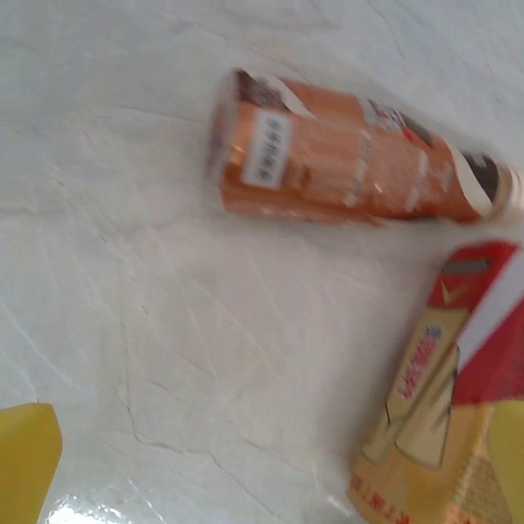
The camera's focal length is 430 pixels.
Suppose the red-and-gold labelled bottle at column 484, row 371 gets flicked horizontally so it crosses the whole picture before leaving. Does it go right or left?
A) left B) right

A) left

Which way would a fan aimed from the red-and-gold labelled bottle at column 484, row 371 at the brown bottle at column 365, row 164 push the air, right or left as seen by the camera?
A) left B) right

A) left

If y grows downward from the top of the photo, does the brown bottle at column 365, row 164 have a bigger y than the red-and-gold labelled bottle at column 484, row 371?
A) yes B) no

B) no

